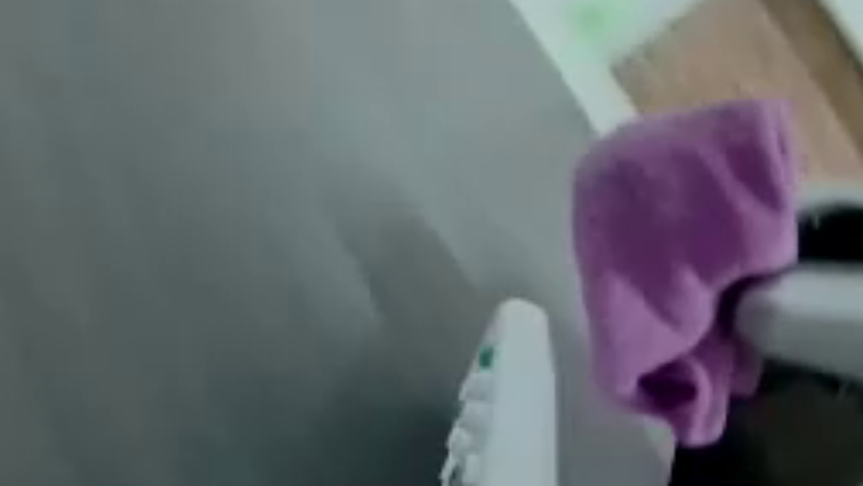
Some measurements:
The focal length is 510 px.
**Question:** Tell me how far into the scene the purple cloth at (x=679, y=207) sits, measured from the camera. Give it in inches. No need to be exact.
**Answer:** Maybe 5in.

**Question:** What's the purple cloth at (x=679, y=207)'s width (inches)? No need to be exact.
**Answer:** That'd be about 2in.

